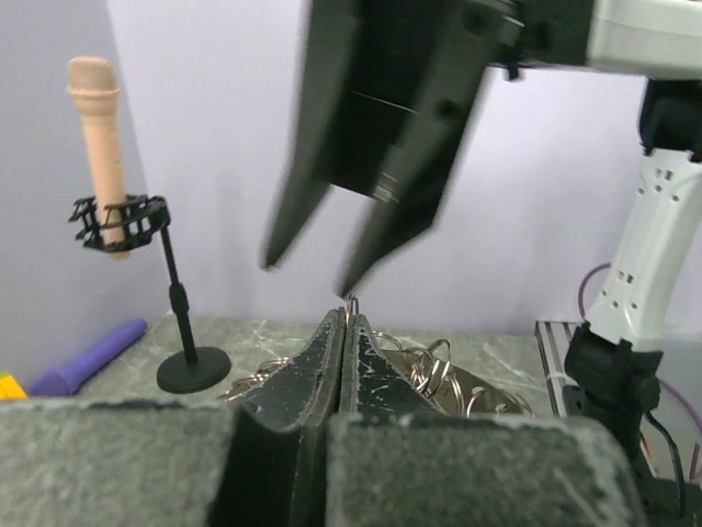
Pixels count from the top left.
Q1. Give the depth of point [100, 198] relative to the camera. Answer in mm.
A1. About 565 millimetres.

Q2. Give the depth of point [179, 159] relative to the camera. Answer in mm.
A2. About 861 millimetres.

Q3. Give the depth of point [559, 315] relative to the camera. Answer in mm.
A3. About 801 millimetres.

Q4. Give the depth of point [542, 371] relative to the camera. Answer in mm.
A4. About 687 millimetres.

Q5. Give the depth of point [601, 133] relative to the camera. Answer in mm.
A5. About 683 millimetres.

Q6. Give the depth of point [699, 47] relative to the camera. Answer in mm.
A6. About 351 millimetres.

